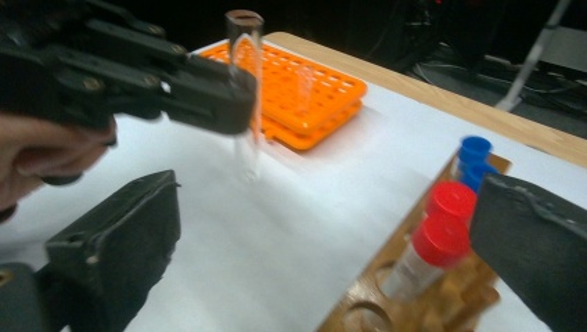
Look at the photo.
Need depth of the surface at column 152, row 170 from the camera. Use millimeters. Looks like 337 millimeters.
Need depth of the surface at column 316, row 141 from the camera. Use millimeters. Looks like 346 millimeters.
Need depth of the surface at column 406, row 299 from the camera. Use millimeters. Looks like 145 millimeters.
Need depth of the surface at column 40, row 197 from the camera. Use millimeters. Looks like 311 millimeters.
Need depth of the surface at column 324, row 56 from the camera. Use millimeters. Looks like 592 millimeters.
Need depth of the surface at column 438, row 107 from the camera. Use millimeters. Looks like 457 millimeters.
